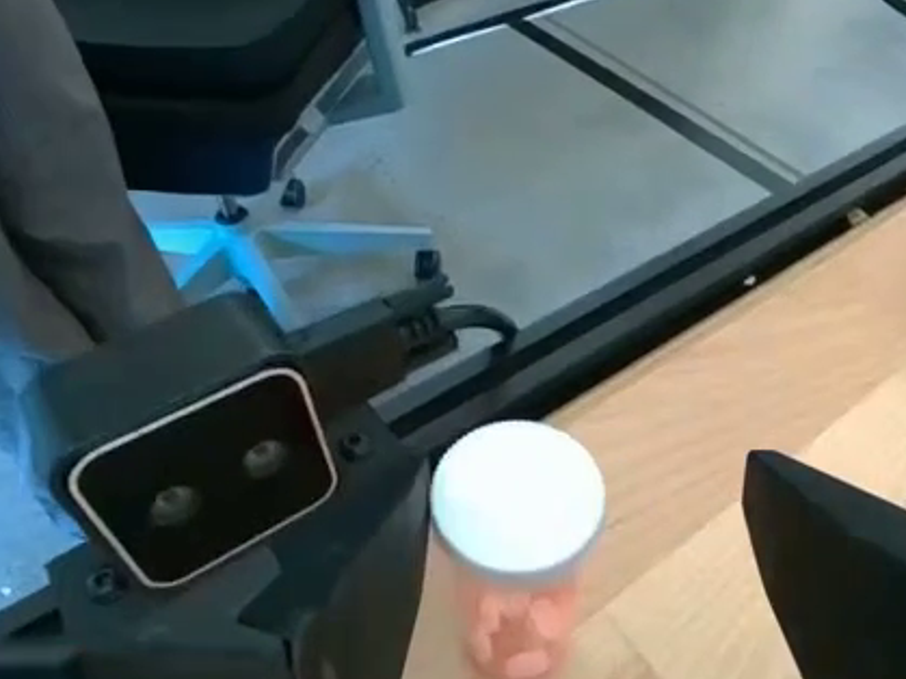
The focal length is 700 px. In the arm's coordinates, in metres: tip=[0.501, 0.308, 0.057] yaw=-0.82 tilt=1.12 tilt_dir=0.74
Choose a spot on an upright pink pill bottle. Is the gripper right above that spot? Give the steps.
Upright pink pill bottle: at (517, 550)
Where the gripper would land: (599, 485)
Offset right in the image: about -0.012 m
Offset up in the image: about -0.010 m
Image right, in the arm's axes = (cos(yaw), sin(yaw)) = (cos(-0.82), sin(-0.82)) = (0.682, -0.731)
Image up, in the arm's axes = (-sin(yaw), cos(yaw)) = (0.731, 0.682)
Move = offset right * image right + offset up * image up = -0.012 * (0.682, -0.731) + (-0.010) * (0.731, 0.682) = (-0.015, 0.002) m
New position = tip + move = (0.501, 0.308) + (-0.015, 0.002) = (0.486, 0.310) m
Length of the move = sqrt((-0.015)^2 + 0.002^2) = 0.015 m
Lined up (within 0.02 m)? 0.015 < 0.02, so yes
